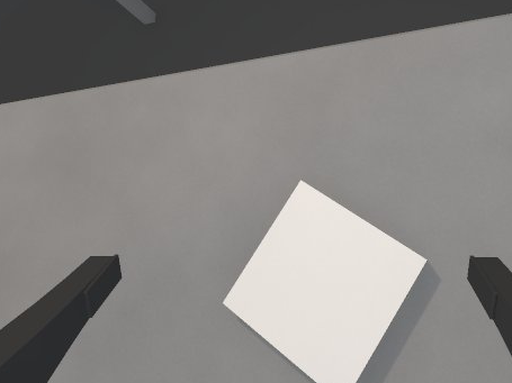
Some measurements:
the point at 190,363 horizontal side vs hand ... left
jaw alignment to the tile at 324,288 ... right: 0.008 m / down: 0.017 m
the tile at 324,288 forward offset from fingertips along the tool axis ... 0.014 m
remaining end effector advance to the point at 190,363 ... 0.016 m
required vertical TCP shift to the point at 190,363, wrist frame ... down: 0.047 m
